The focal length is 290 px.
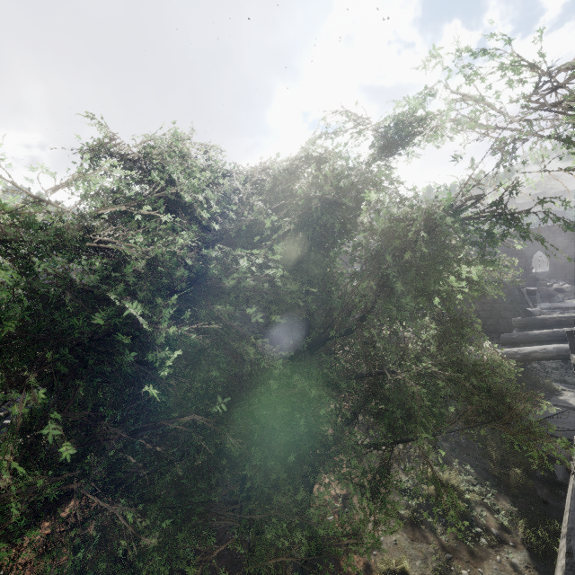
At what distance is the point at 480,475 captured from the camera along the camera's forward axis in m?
7.31

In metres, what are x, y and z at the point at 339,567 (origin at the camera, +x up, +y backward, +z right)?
(-5.24, -5.38, 0.97)

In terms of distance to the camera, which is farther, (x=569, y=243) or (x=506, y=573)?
(x=569, y=243)

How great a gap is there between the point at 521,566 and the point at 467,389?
15.9ft

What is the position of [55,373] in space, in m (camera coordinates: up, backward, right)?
(-0.41, -1.39, -1.12)

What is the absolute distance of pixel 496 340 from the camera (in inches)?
607

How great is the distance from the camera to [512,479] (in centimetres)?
701

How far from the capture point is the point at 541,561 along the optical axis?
18.2 ft

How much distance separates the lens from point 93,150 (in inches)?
144

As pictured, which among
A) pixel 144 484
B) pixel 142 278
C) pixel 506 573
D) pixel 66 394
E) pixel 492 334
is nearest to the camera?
pixel 66 394

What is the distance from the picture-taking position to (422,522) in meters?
6.17

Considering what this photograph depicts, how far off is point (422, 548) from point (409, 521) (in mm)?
498

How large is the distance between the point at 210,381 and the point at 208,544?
1198mm

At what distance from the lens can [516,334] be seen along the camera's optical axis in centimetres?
1032

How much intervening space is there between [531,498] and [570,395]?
6.27m

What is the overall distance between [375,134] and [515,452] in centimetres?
920

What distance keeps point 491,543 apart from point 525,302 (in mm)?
12996

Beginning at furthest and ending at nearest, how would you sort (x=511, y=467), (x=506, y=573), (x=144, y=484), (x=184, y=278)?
(x=511, y=467) > (x=506, y=573) > (x=144, y=484) > (x=184, y=278)

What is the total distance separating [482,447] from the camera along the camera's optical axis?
8.20 metres

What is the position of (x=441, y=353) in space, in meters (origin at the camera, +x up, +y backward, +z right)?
(-1.00, -4.34, 2.33)

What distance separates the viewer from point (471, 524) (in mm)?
6172

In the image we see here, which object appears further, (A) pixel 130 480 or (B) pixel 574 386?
(B) pixel 574 386

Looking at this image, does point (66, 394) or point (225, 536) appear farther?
point (225, 536)
